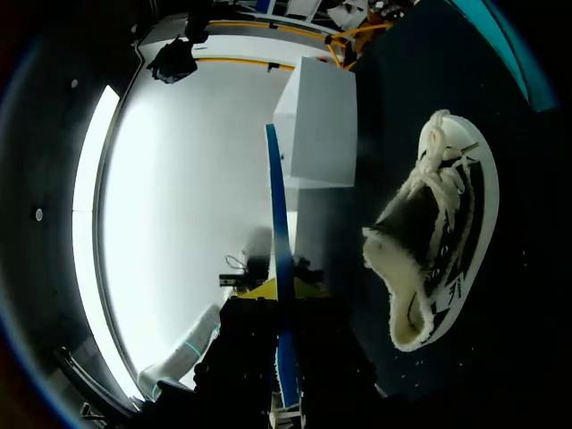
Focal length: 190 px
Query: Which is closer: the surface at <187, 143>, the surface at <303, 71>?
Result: surface at <303, 71>
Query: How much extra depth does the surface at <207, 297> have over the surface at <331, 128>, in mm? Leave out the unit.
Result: 1162
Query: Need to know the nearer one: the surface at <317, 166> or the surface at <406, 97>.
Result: surface at <406, 97>
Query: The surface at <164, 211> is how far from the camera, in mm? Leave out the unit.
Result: 1420
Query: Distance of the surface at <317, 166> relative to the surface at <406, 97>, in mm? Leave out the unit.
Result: 212
